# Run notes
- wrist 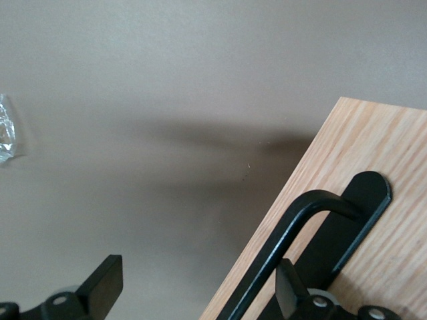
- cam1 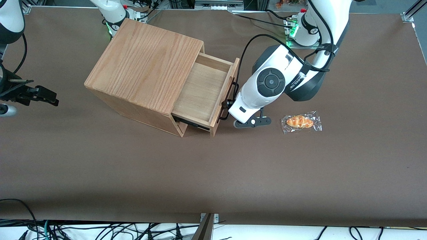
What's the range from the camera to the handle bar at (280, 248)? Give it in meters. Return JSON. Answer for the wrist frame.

{"answer_m": 0.131}

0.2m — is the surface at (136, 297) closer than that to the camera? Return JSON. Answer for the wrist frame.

{"answer": false}

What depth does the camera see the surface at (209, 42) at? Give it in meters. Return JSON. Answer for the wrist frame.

{"answer_m": 0.332}

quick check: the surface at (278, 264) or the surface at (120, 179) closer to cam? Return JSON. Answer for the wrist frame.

{"answer": "surface at (278, 264)"}

